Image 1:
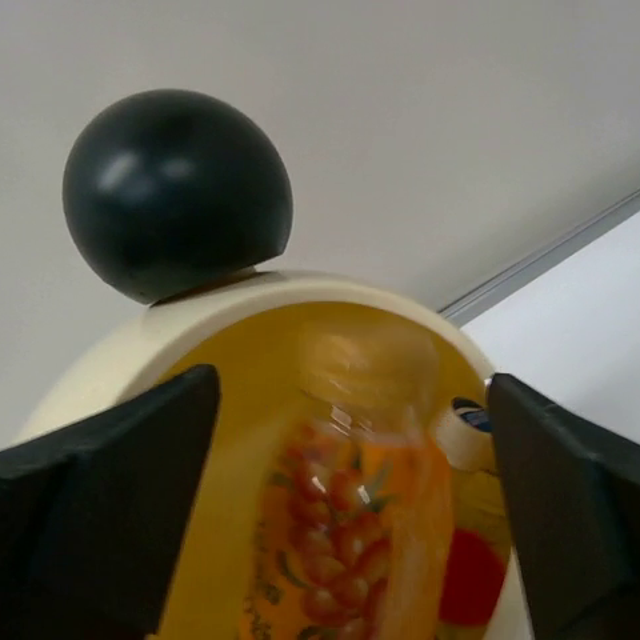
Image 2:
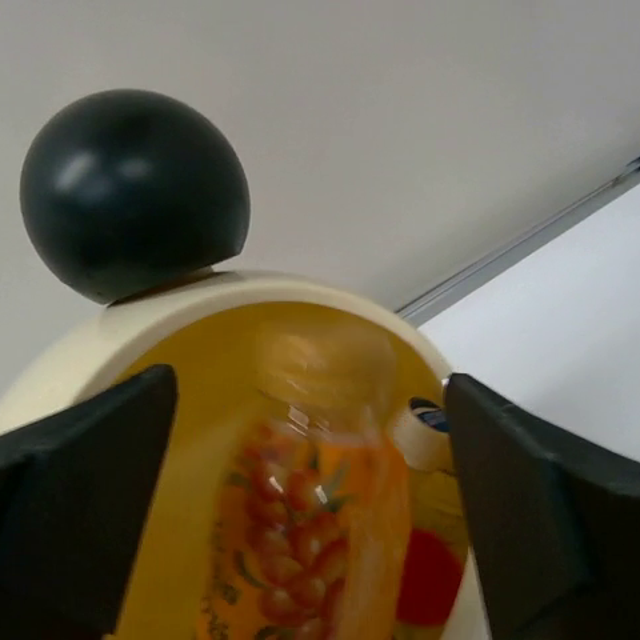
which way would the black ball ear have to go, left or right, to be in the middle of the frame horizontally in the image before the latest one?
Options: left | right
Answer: right
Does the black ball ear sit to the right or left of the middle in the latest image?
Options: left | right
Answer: left
